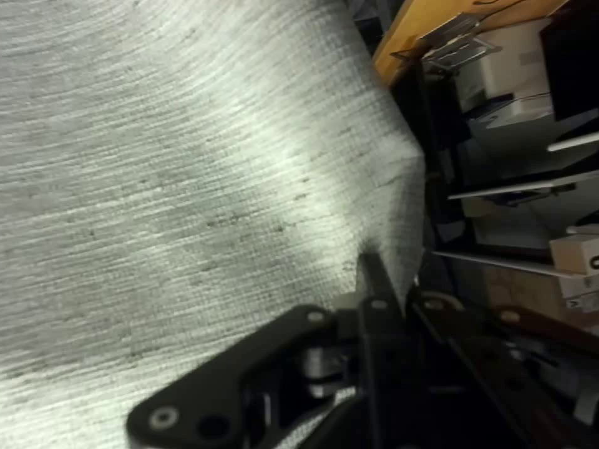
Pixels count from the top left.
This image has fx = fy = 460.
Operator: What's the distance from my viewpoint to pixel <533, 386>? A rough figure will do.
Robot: 0.09 m.
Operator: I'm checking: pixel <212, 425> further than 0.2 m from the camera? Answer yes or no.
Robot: No.
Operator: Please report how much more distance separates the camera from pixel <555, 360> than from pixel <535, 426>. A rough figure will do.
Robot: 0.03 m.
